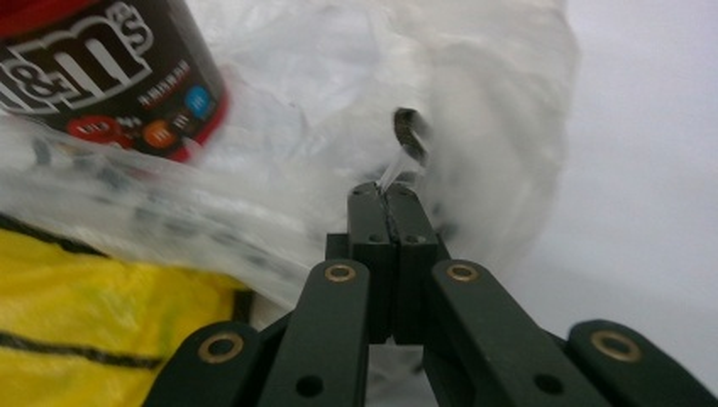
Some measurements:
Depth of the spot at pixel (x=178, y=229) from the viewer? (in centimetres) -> 11.0 centimetres
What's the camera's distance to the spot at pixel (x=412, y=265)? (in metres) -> 0.079 metres
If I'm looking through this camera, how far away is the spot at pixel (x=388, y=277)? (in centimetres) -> 8.0 centimetres
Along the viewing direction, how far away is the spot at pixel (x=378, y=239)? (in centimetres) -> 8.1 centimetres
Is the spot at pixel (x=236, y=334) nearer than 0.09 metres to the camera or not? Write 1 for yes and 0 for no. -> 1
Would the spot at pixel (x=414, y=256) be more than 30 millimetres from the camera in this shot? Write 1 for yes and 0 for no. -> 1
